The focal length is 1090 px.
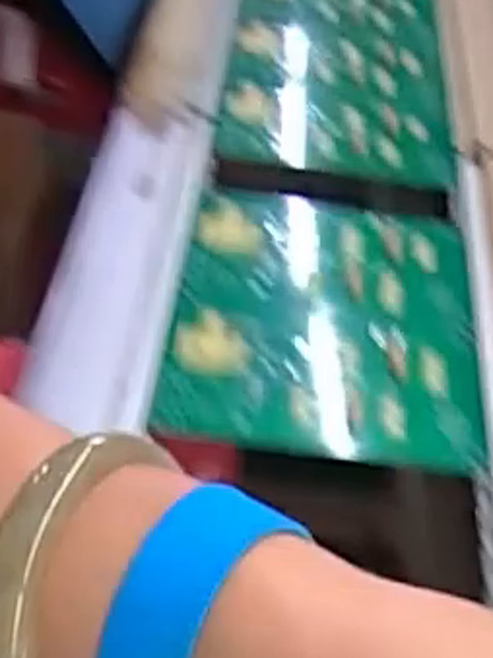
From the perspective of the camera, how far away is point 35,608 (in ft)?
0.697

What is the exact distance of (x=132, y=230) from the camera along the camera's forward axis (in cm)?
51.3

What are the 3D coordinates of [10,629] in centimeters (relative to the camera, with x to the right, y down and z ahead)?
(-4.5, 5.7, 21.2)

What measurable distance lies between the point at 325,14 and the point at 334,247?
304mm

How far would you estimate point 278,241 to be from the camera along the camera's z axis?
534 mm

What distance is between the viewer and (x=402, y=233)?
549 millimetres

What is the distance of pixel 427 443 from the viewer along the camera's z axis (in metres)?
0.435

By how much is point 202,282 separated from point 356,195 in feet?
0.403

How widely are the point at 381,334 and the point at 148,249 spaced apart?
4.57 inches

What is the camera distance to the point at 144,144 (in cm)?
55.1

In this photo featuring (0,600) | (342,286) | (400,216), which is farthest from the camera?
(400,216)

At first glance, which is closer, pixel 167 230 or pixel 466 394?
pixel 466 394

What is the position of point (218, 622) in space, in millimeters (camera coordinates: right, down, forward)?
(-5, 53, 197)

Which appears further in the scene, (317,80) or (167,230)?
(317,80)

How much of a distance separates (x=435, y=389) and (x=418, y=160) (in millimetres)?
210

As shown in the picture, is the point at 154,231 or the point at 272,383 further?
the point at 154,231

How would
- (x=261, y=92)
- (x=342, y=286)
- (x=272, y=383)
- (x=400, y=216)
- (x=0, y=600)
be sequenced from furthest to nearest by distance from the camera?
1. (x=261, y=92)
2. (x=400, y=216)
3. (x=342, y=286)
4. (x=272, y=383)
5. (x=0, y=600)

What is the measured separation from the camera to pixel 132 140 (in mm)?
550

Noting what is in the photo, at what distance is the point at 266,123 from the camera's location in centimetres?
62.7

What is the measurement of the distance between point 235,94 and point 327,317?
0.202 m

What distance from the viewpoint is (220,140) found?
60.5 centimetres

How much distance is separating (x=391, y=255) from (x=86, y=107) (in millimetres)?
1021

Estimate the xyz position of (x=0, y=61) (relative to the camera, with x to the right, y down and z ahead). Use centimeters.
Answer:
(-32.8, -36.0, 149.6)
